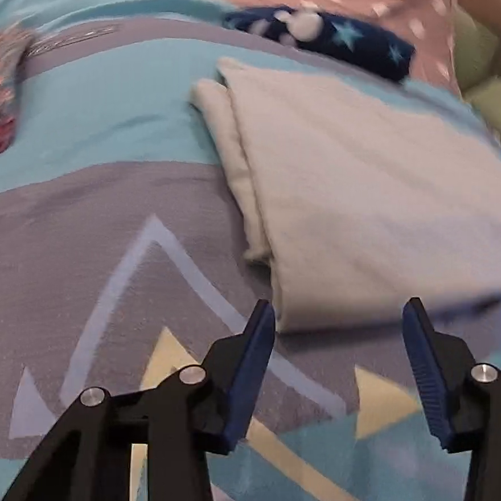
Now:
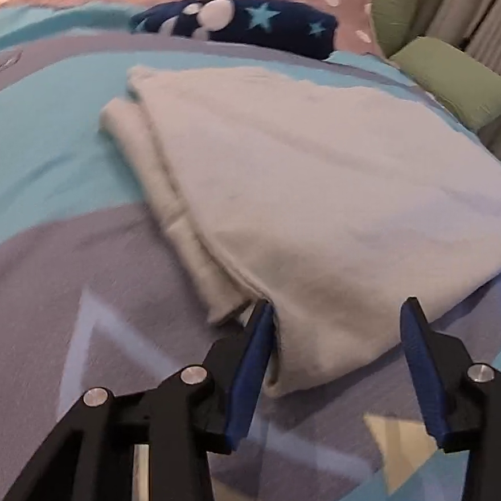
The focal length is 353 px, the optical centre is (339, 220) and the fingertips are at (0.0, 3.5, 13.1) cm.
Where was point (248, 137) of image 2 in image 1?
[316, 134]
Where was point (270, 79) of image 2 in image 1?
[345, 92]
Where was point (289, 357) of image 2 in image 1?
[304, 301]
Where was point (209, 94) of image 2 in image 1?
[288, 93]
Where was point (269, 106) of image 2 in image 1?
[340, 113]
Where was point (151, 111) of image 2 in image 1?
[236, 96]
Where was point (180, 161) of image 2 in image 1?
[253, 139]
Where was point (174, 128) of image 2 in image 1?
[254, 113]
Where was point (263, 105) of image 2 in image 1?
[335, 112]
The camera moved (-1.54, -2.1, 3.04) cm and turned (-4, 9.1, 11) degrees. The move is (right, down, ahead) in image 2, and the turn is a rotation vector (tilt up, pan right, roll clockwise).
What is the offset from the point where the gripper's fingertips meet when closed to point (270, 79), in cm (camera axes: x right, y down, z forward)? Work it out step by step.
Match in image 1: (345, 92)
Lens distortion: too large to triangulate
Depth ≈ 32.2 cm
Right of the camera ≈ -6.8 cm
Down from the camera ≈ -13.8 cm
Offset = (right, down, depth) - fingertips = (-6.8, -13.8, 32.2) - (0.0, 3.5, 13.1) = (-6.8, -17.3, 19.1) cm
If I closed now, would that point be between the fingertips? no
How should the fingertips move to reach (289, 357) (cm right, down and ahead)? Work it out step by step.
Match in image 1: (304, 301)
Lens distortion: too large to triangulate
Depth ≈ 12.2 cm
Right of the camera ≈ -1.8 cm
Down from the camera ≈ 5.1 cm
Offset = (right, down, depth) - fingertips = (-1.8, 5.1, 12.2) - (0.0, 3.5, 13.1) = (-1.8, 1.6, -0.9) cm
If I closed now, would that point be between the fingertips? maybe
